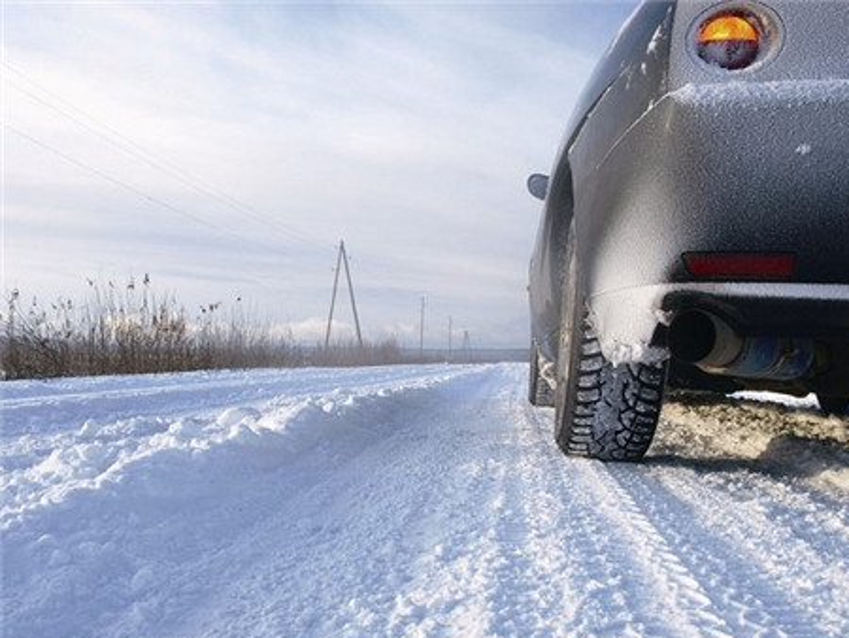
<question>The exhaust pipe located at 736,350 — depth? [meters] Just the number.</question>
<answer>1.85</answer>
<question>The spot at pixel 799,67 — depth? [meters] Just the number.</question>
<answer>1.24</answer>
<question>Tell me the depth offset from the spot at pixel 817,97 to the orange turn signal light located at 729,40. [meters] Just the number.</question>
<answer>0.24</answer>
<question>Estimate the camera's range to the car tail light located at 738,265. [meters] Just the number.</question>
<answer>1.37</answer>
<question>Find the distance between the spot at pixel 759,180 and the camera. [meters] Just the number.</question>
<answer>1.25</answer>
